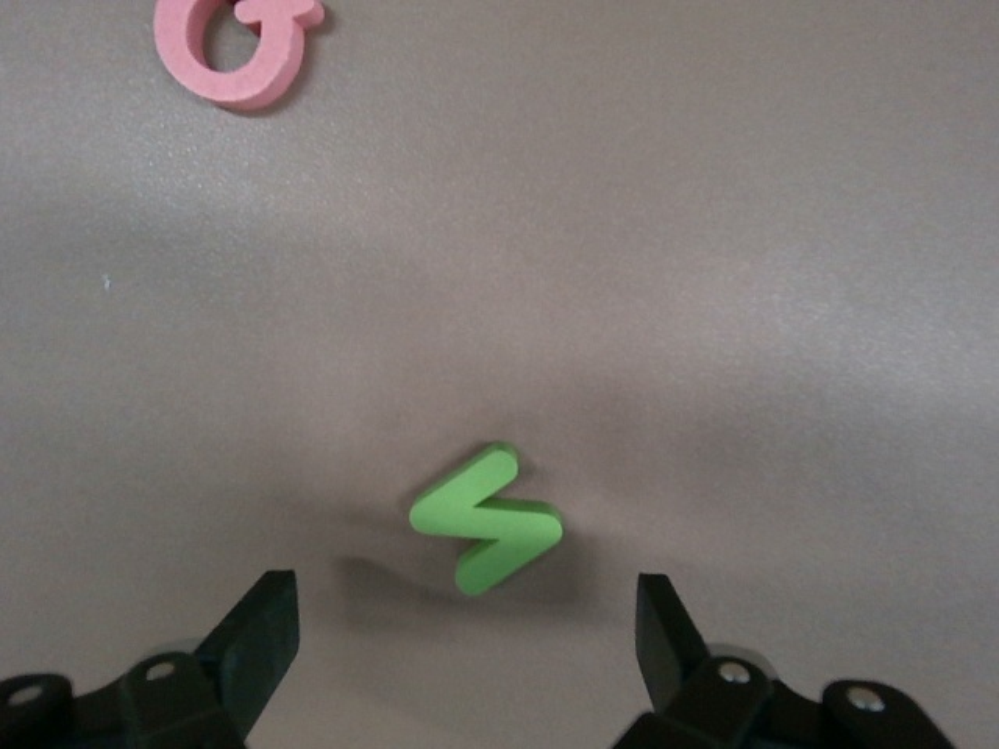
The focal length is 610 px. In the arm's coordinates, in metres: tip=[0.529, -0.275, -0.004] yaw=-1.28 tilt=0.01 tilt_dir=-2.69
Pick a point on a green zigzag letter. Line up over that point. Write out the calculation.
Green zigzag letter: pixel (519, 529)
Where the gripper would land: (467, 603)
Offset right in the image ≈ 0.014 m
Offset up in the image ≈ 0.024 m
Image right, in the arm's axes = (cos(yaw), sin(yaw)) = (cos(-1.28), sin(-1.28)) = (0.287, -0.958)
Image up, in the arm's axes = (-sin(yaw), cos(yaw)) = (0.958, 0.287)
Move = offset right × image right + offset up × image up = 0.014 × (0.287, -0.958) + 0.024 × (0.958, 0.287) = (0.027, -0.007) m
New position = tip + move = (0.529, -0.275) + (0.027, -0.007) = (0.556, -0.282) m
Length of the move = √(0.027² + (-0.007)²) = 0.028 m
Lined up already (within 0.02 m)? 0.028 ≥ 0.02, so no
